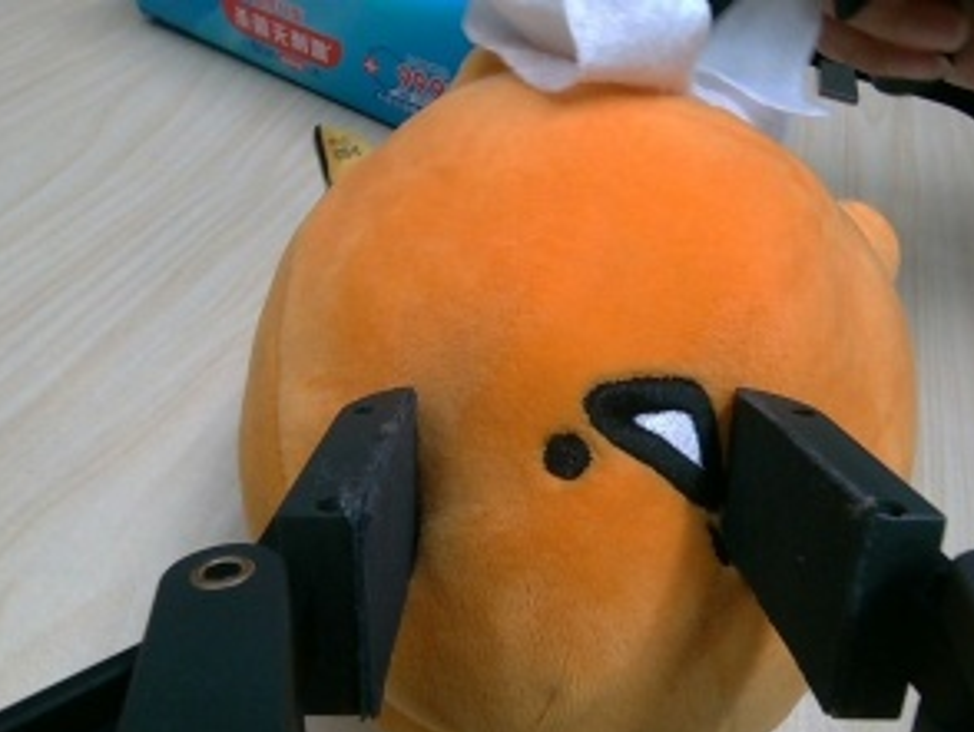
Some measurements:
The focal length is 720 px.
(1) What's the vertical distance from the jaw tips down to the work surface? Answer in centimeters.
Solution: 6.8 cm.
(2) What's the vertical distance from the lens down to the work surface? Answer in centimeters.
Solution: 15.6 cm.
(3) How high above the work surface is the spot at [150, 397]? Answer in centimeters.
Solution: 0.0 cm.
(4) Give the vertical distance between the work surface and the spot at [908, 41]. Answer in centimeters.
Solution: 8.6 cm.
